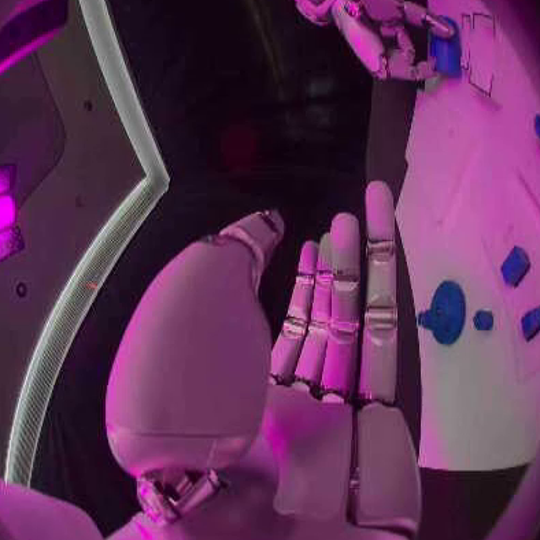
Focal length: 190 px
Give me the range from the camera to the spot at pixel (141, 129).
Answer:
1.043 metres
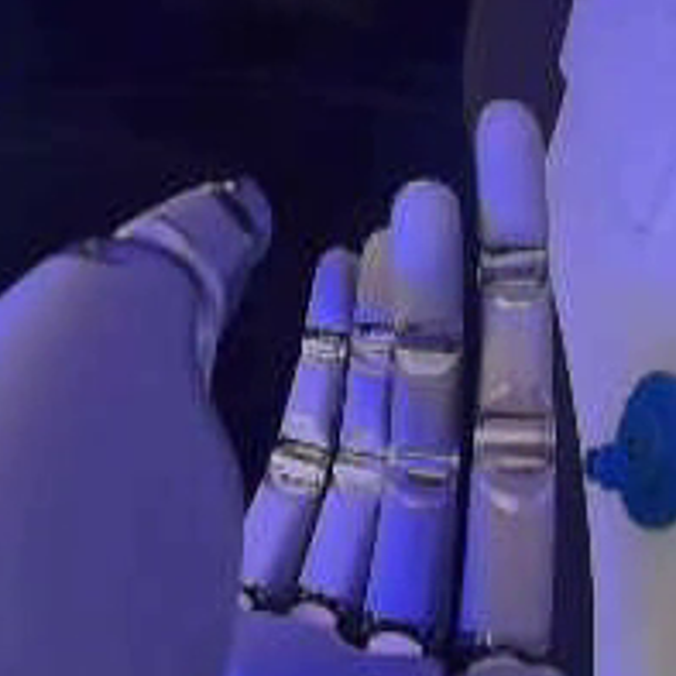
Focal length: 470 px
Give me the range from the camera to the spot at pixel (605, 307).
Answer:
0.271 metres
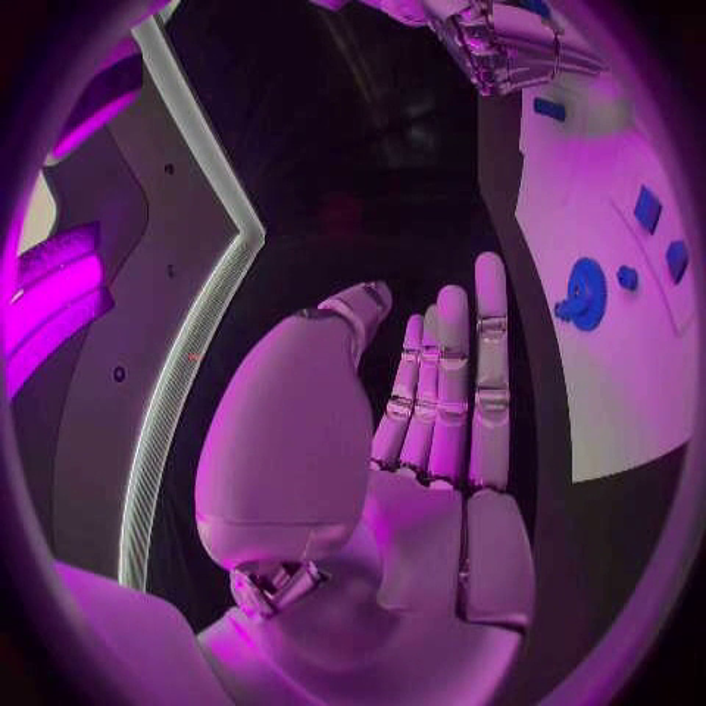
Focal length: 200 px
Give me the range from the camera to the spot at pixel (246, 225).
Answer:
1.224 metres
